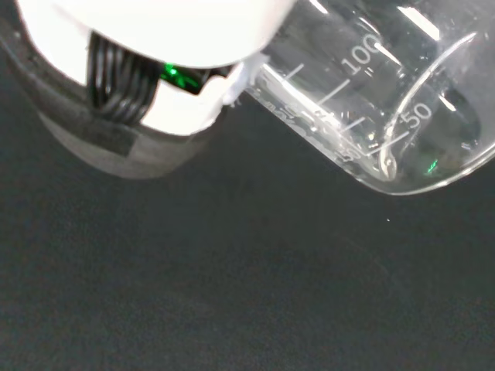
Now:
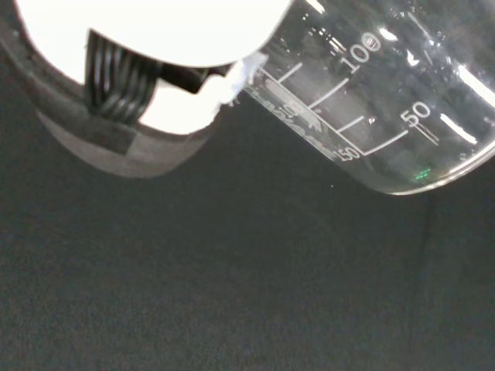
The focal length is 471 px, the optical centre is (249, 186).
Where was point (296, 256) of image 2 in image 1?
[346, 301]
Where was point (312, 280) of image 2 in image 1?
[366, 330]
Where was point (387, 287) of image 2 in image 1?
[466, 343]
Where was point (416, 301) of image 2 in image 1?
out of view
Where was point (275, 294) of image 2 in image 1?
[321, 346]
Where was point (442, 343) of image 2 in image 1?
out of view
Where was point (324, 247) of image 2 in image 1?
[380, 291]
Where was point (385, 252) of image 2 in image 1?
[461, 300]
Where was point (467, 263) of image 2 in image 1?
out of view
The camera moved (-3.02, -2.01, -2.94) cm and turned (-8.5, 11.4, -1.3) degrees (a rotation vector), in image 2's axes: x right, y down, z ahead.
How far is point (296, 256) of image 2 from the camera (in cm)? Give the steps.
Same point in image 1: (346, 301)
Lens distortion: small
Without the rotation = (346, 301) rotated by (8.5, -11.4, 1.3) degrees = (248, 228)
Parallax in x = 248 − 296 = -48 px
Pixels from centre = 248 − 249 = -1 px
Depth = (focal length × move right − pixels from centre × move ahead) ÷ parallax = (471 × (-3.02) − (-1) × (-2.94)) ÷ (-48) = (-1422.42 − 2.94) ÷ (-48) = -1425.36 ÷ (-48) = 29.7 cm
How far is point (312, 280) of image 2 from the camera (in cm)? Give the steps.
Same point in image 1: (366, 330)
Lens distortion: small
Without the rotation = (366, 330) rotated by (8.5, -11.4, 1.3) degrees = (265, 255)
Parallax in x = 265 − 312 = -47 px
Pixels from centre = 265 − 249 = 16 px
Depth = (focal length × move right − pixels from centre × move ahead) ÷ parallax = (471 × (-3.02) − 16 × (-2.94)) ÷ (-47) = (-1422.42 − (-47.04)) ÷ (-47) = -1375.38 ÷ (-47) = 29.3 cm
